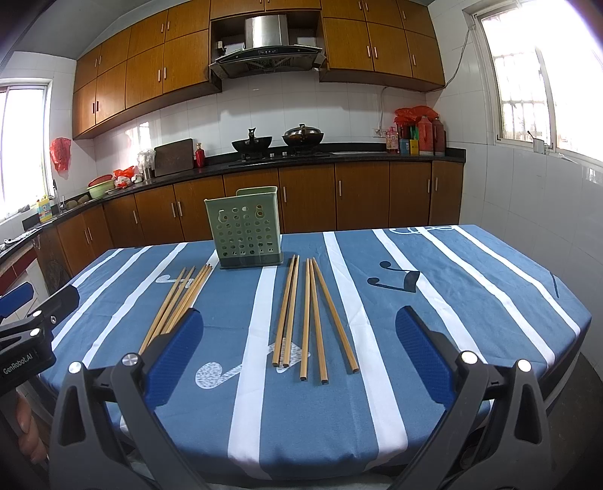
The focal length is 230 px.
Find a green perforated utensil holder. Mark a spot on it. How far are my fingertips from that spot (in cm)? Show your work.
Where the fingertips would meet: at (302, 309), depth ≈ 12.9 cm
Green perforated utensil holder: at (244, 222), depth ≈ 41.4 cm
Forward = object depth - fingertip depth = 41.4 - 12.9 = 28.5 cm
Right of the fingertips ≈ -10.4 cm
Down from the fingertips ≈ -8.0 cm
Distance = sqrt(forward^2 + right^2 + down^2) = sqrt(28.5^2 + (-10.4)^2 + (-8.0)^2) = 31.4 cm
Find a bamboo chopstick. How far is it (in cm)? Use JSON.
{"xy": [329, 300], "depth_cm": 33.2}
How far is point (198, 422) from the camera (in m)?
0.161
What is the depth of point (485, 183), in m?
1.336
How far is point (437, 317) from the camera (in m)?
0.273
